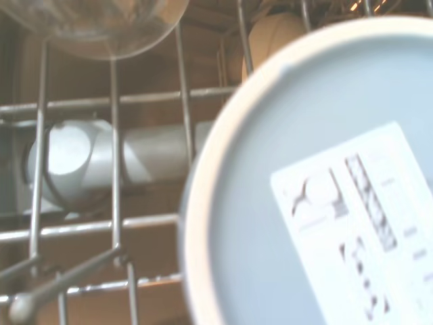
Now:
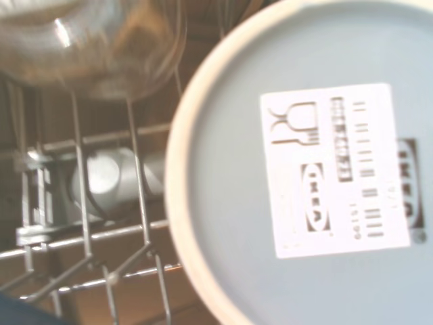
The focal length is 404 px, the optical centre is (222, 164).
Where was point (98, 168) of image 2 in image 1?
[63, 142]
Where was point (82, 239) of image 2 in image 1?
[29, 234]
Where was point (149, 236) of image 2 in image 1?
[119, 237]
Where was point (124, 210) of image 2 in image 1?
[91, 200]
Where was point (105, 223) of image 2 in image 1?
[66, 215]
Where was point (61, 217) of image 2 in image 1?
[10, 202]
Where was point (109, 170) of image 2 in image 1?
[78, 146]
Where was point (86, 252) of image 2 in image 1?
[32, 252]
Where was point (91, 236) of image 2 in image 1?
[40, 232]
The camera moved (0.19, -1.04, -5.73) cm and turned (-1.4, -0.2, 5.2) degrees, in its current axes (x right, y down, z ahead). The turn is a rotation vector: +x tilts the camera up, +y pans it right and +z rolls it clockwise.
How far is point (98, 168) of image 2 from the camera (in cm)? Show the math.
Same point in image 1: (63, 142)
Lens distortion: small
Without the rotation = (63, 142) rotated by (1.4, 0.2, -5.2) degrees = (63, 147)
Disparity in x = 63 - 98 = -35 px
Pixels from centre = 63 - 222 = -159 px
Depth = (focal length * move right - pixels from centre * move ahead) / disparity = (404 * 0.19 - (-159) * (-5.73)) / (-35) = (76.76 - 911.07) / (-35) = -834.31 / (-35) = 23.8 cm
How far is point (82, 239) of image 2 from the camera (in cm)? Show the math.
Same point in image 1: (29, 234)
Lens distortion: small
Without the rotation = (29, 234) rotated by (1.4, 0.2, -5.2) degrees = (38, 241)
Disparity in x = 38 - 82 = -44 px
Pixels from centre = 38 - 222 = -184 px
Depth = (focal length * move right - pixels from centre * move ahead) / disparity = (404 * 0.19 - (-184) * (-5.73)) / (-44) = (76.76 - 1054.32) / (-44) = -977.56 / (-44) = 22.2 cm
